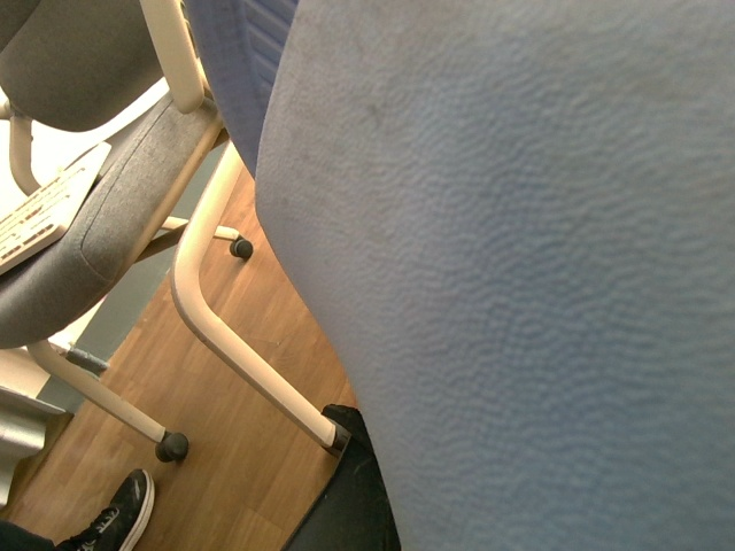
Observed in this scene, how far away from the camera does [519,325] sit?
0.086 m

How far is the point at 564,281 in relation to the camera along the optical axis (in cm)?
8.2

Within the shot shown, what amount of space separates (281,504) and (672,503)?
84.4cm

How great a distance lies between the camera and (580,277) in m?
0.080

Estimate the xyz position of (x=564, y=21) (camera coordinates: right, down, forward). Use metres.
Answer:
(0.035, -0.047, 0.082)

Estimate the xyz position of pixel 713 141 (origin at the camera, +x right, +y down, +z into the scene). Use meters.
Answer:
(0.054, -0.022, 0.070)

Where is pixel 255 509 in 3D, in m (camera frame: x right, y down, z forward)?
(-0.204, 0.415, 0.834)

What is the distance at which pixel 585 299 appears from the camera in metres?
0.079

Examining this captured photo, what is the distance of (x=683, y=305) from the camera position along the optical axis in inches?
2.78

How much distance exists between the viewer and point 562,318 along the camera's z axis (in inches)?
3.19

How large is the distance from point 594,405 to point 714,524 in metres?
0.022

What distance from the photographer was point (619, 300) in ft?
0.250

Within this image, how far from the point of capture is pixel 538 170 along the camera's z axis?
8.7 cm

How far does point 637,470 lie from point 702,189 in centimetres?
4.5

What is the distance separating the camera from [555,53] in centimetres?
8.3

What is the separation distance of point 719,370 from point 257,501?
2.965 ft

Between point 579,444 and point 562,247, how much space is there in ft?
0.113

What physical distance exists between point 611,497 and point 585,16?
0.082 metres
